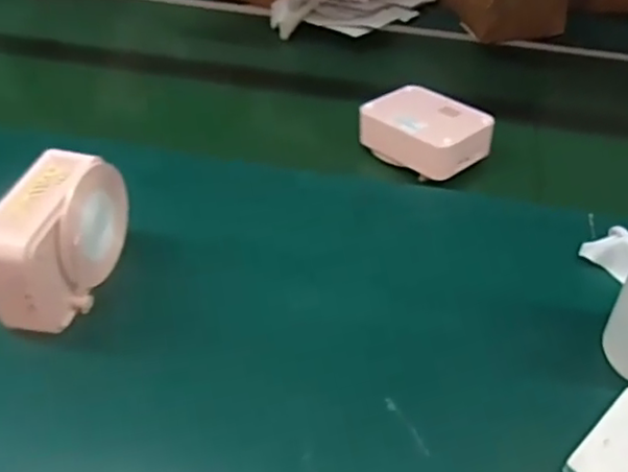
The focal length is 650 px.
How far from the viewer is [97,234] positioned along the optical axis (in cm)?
55.4

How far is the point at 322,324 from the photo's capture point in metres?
0.565

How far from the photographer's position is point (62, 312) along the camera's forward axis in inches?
21.34

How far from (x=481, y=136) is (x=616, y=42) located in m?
0.499

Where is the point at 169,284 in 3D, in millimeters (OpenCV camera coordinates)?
(-129, 45, 609)

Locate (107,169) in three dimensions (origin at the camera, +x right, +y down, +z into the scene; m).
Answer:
(-0.169, -0.054, 0.568)

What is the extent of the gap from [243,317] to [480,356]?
208 mm

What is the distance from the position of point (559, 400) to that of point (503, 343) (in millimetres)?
68

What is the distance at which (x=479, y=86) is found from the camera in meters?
1.055

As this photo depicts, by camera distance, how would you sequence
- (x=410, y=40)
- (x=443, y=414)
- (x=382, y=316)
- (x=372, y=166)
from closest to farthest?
(x=443, y=414) < (x=382, y=316) < (x=372, y=166) < (x=410, y=40)

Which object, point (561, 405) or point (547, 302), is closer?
point (561, 405)

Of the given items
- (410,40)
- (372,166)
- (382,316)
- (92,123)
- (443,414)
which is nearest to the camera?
(443,414)

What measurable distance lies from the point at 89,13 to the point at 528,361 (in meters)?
0.984

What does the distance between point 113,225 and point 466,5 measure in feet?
2.062

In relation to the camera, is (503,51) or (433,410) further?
(503,51)

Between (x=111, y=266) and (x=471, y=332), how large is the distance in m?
0.313

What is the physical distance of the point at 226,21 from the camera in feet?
3.453

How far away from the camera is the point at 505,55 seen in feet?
3.324

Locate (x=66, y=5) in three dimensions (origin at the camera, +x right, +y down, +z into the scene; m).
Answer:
(-0.415, -0.388, 1.176)

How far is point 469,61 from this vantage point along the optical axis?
40.98 inches

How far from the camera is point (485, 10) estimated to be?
2.974 feet

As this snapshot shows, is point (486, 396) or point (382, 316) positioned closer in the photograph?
point (486, 396)

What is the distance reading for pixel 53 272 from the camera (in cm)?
52.3
